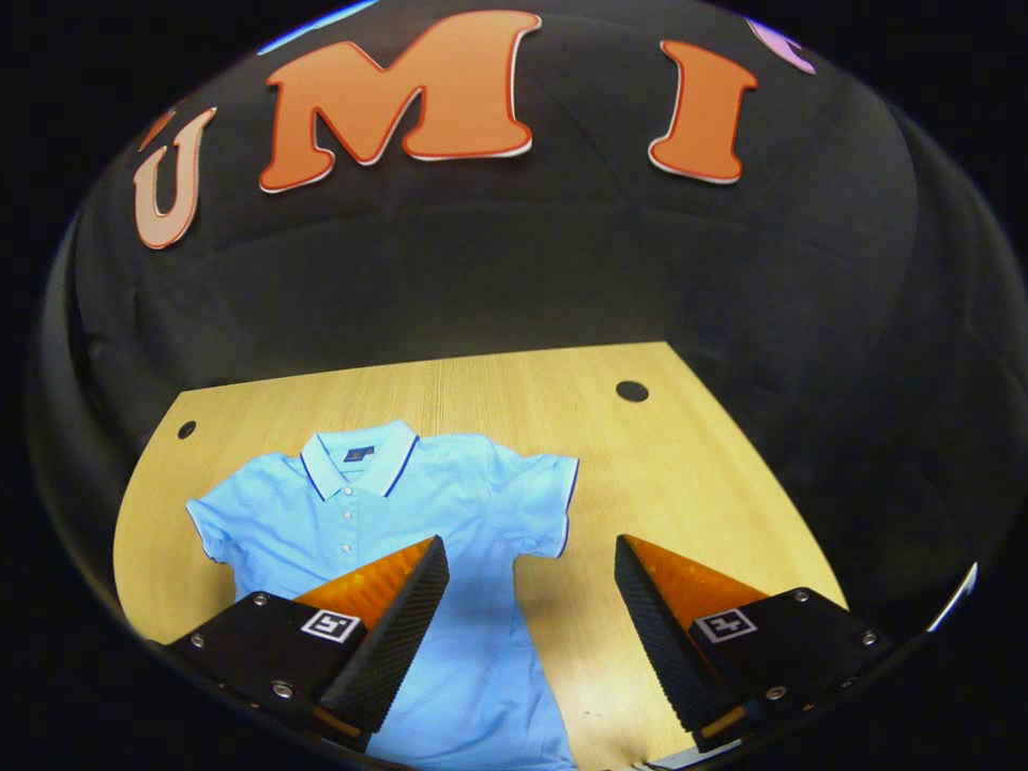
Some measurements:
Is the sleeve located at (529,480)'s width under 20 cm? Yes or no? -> Yes.
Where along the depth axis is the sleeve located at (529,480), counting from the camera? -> Approximately 38.0 cm.
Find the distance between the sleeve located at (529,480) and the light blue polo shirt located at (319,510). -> Approximately 25.5 cm.
